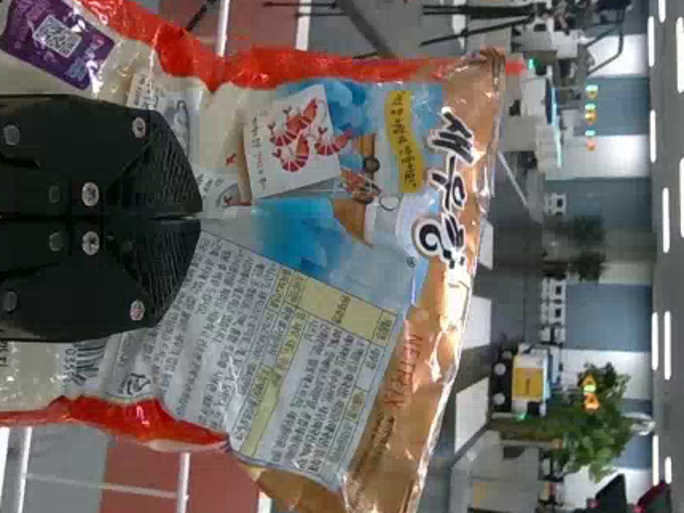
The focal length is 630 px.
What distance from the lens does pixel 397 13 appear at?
136.0 centimetres

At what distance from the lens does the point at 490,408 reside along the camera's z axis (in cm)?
637.1

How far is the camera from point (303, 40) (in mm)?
2637

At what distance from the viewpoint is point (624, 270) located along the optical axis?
22.055 ft

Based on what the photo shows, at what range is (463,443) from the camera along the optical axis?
5493 millimetres

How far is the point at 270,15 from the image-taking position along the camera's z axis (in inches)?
95.96

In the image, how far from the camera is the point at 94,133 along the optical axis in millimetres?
134

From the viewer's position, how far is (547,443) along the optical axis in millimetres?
6181
